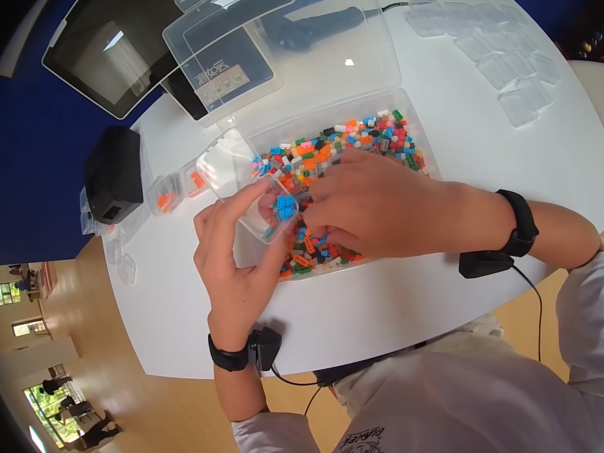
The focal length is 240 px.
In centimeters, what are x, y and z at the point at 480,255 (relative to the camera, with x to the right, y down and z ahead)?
(17.5, 2.9, 18.6)

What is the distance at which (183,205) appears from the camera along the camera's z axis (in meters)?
0.374

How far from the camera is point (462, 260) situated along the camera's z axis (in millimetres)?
207

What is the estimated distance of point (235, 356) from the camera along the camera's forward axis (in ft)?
0.830

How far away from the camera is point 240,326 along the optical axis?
24.1 cm

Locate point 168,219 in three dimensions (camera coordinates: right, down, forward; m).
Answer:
(-0.245, -0.012, 0.388)

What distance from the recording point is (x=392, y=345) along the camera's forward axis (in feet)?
0.913

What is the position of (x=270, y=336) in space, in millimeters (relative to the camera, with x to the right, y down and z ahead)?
(-43, 143, 286)

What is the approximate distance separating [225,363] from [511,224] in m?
0.342

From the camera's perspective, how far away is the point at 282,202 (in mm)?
244

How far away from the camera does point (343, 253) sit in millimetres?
276

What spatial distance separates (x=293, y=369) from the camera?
31.3 centimetres

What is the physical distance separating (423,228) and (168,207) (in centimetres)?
36.9

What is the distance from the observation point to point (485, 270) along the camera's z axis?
0.625 feet
